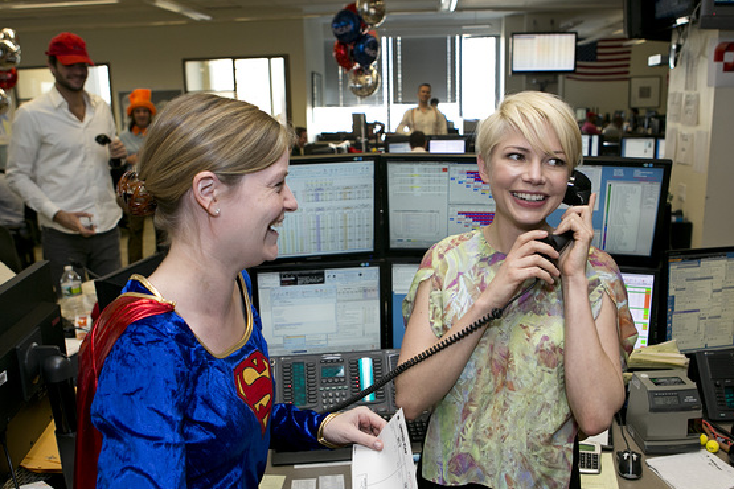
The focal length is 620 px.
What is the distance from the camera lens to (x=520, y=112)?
123 centimetres

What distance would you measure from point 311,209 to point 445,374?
3.03 feet

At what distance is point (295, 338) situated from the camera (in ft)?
6.57

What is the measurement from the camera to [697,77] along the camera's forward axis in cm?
366

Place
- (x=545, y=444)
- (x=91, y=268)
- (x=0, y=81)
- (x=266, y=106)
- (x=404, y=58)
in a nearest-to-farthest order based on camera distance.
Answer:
(x=545, y=444) < (x=91, y=268) < (x=0, y=81) < (x=266, y=106) < (x=404, y=58)

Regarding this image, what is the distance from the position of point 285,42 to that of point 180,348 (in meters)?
12.0

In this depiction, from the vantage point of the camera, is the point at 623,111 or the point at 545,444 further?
the point at 623,111

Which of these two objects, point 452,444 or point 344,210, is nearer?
point 452,444

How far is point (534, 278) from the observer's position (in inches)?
46.5

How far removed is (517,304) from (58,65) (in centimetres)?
316

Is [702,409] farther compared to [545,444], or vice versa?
[702,409]

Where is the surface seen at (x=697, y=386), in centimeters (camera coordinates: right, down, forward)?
(104, 45, 193)

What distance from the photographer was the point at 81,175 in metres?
3.60

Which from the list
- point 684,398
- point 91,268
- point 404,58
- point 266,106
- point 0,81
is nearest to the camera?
point 684,398

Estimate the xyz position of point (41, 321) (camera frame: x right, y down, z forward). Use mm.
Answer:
(-728, 174, 1411)

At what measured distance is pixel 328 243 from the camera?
2016 mm

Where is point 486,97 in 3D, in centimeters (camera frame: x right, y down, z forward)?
(285, -351, 1488)

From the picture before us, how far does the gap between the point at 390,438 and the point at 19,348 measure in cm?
80

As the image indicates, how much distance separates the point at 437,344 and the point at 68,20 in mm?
12211

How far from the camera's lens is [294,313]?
1987 mm

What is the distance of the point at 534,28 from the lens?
1227 cm

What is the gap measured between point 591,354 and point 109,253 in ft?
10.6

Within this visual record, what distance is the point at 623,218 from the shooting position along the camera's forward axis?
1.95m
